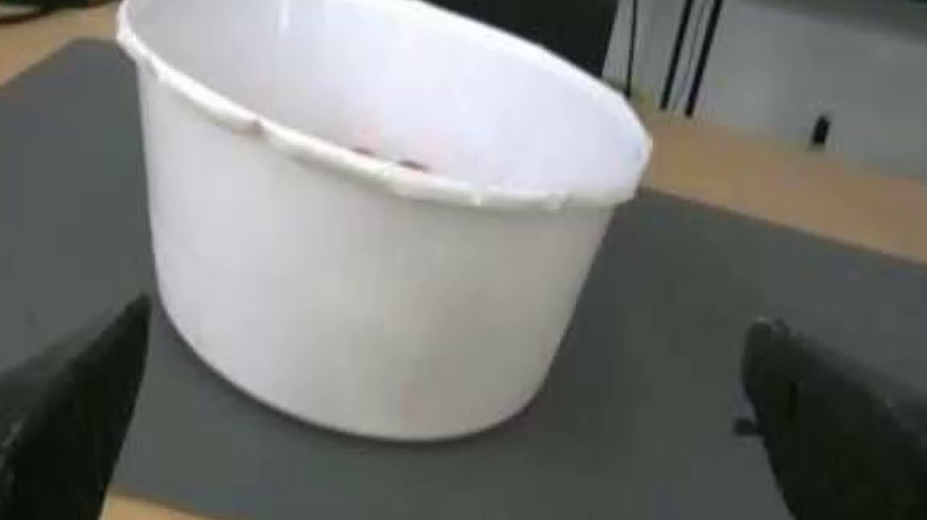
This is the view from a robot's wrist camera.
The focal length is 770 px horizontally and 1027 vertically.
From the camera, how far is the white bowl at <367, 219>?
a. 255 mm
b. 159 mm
a
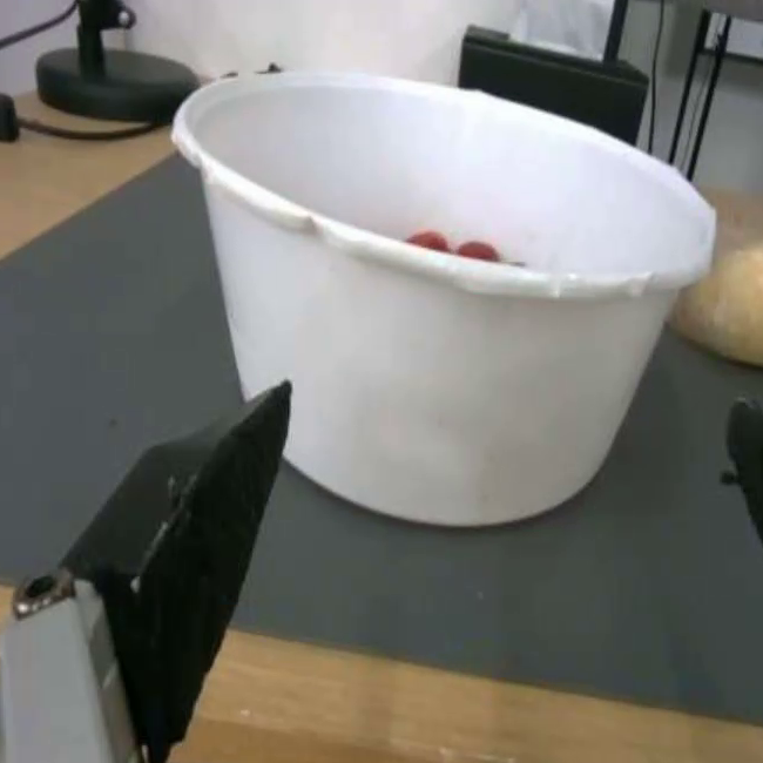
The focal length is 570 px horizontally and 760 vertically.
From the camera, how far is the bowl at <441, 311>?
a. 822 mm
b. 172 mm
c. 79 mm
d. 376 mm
b
